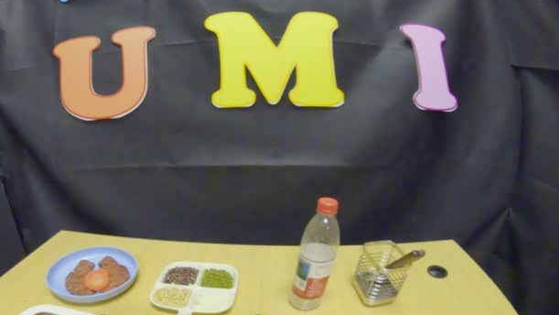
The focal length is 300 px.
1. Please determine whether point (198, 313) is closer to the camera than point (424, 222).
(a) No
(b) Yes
b
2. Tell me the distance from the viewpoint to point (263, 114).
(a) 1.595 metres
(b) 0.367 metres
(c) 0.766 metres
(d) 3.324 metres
c
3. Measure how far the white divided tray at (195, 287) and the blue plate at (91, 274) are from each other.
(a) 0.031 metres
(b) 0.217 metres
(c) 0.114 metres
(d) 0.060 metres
b
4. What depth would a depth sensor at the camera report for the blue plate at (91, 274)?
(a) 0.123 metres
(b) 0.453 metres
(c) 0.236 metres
b
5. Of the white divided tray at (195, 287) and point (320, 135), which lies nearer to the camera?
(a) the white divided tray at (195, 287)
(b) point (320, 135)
a
